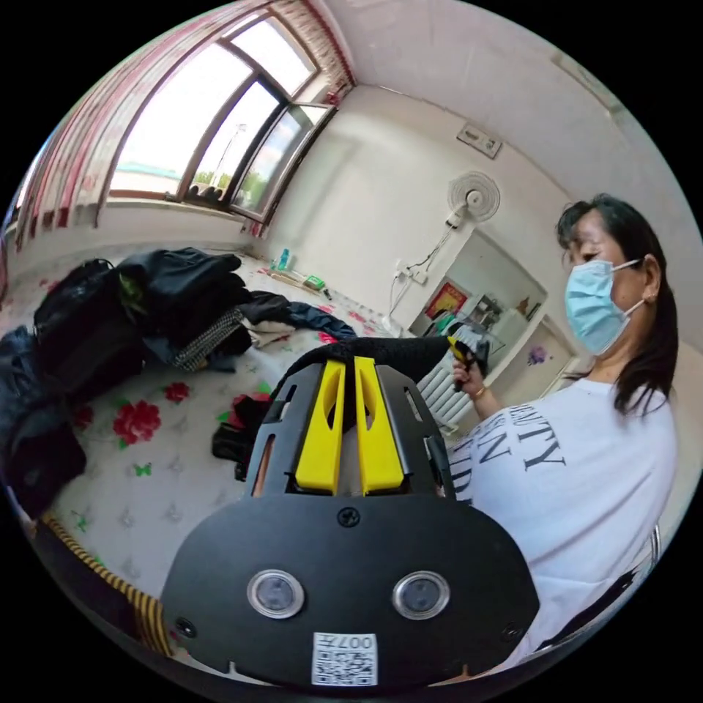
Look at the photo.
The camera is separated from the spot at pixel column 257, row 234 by 2.08m.
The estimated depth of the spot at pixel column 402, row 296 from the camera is 2.32m.
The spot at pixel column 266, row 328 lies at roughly 1.08m from the camera.
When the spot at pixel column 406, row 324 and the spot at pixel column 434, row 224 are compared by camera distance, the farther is the spot at pixel column 406, row 324.
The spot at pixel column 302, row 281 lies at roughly 2.23m from the camera.
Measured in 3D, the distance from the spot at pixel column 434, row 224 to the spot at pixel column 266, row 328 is 2.05m.
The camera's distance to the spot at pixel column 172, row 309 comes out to 0.46m.
